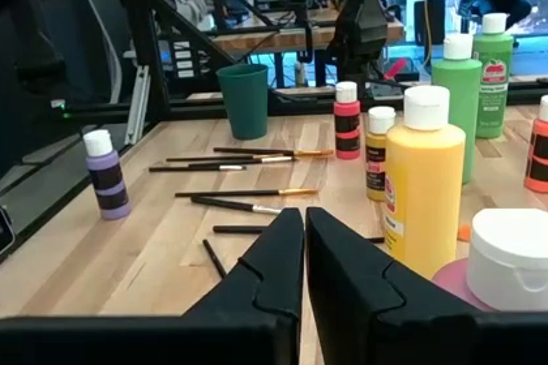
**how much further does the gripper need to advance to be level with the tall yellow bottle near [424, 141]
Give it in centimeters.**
15.1

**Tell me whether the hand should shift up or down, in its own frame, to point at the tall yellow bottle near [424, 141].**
down

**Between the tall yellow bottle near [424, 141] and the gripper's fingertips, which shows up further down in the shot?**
the gripper's fingertips

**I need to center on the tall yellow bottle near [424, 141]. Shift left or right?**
right

